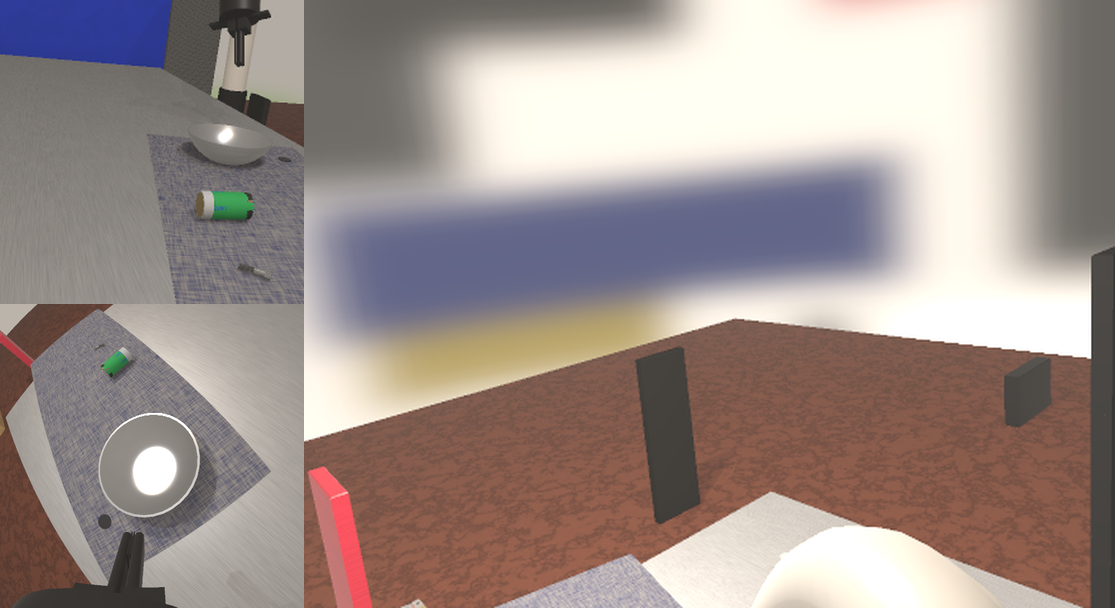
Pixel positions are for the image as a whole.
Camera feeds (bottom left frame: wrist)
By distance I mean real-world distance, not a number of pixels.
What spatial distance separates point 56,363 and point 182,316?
0.360m

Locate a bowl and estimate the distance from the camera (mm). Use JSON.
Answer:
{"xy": [149, 465], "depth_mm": 315}

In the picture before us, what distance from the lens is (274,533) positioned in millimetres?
230

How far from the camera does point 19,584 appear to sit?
116.5cm

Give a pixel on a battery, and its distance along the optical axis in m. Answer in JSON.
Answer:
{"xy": [116, 361], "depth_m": 0.382}

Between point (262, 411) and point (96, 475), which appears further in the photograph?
point (96, 475)

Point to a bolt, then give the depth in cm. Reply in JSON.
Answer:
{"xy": [97, 346], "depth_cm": 45.7}

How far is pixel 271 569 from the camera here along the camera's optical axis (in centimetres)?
21.5

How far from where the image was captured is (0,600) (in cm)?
119.1

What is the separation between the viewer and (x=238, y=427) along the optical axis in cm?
29.0

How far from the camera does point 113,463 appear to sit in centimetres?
31.4

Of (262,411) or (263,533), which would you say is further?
(262,411)

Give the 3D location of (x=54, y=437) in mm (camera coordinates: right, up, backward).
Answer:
(-208, 40, -414)

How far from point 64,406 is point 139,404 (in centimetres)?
19.1

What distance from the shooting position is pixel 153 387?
0.363 meters

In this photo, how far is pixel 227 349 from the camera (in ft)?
1.112

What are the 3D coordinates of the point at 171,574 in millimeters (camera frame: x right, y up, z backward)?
(27, -165, -257)

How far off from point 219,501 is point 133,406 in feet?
0.709

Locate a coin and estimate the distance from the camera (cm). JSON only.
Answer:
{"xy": [104, 521], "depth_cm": 31.3}

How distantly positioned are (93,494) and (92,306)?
2.575 meters

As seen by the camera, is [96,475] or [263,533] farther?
[96,475]
